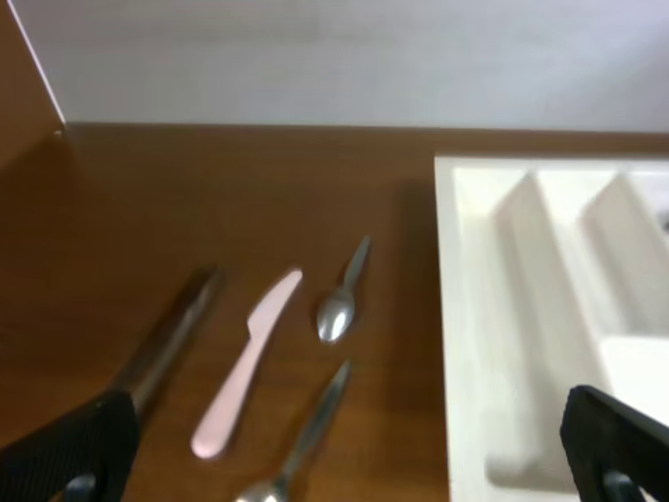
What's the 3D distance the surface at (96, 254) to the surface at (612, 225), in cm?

Around 49 cm.

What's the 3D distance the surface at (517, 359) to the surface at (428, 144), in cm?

Around 33 cm.

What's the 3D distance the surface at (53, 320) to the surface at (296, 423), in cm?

Around 23 cm.

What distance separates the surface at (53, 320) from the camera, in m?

0.38 m.

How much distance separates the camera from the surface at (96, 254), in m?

Estimated at 0.45 m.

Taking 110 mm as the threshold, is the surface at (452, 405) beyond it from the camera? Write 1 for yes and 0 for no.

1

